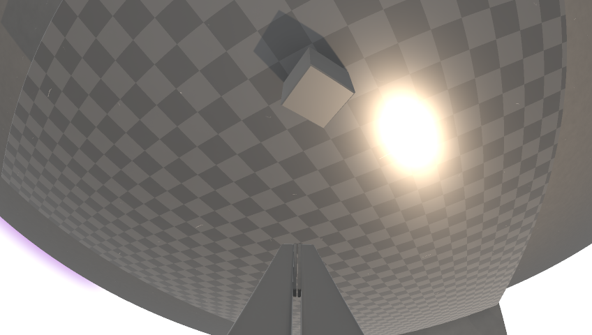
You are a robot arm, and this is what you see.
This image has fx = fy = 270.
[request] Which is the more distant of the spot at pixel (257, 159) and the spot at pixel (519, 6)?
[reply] The spot at pixel (257, 159).
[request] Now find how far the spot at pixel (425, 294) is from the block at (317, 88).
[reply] Around 829 mm.
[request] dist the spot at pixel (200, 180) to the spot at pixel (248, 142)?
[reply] Around 109 mm.
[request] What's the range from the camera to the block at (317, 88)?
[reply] Around 227 mm.
